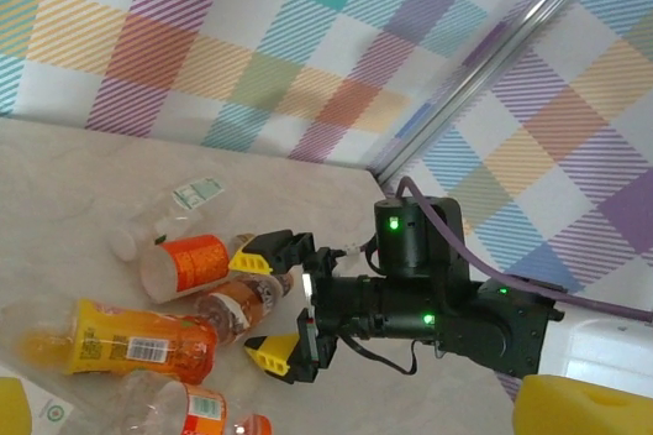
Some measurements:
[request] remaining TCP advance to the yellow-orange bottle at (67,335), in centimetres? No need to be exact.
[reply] 24 centimetres
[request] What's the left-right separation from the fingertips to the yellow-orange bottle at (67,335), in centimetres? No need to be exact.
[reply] left 16 centimetres
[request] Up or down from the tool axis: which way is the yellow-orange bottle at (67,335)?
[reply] down
